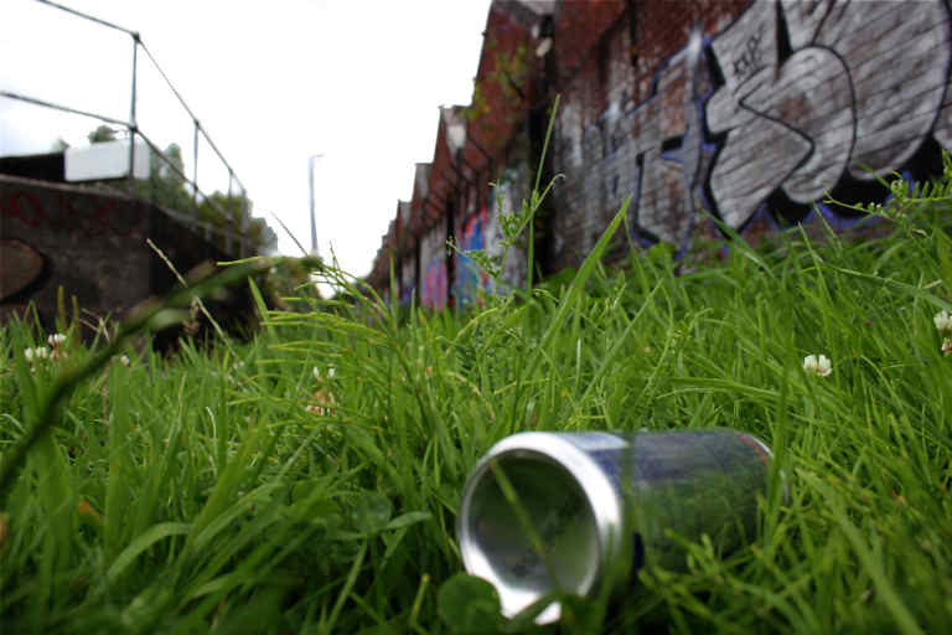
The scene depth at the can rim is 0.180 m.
The scene depth at the point at (647, 536) is 0.183 m.
The scene depth at the point at (705, 504) is 0.202 m.
The scene depth at the point at (324, 526) is 0.228 m.
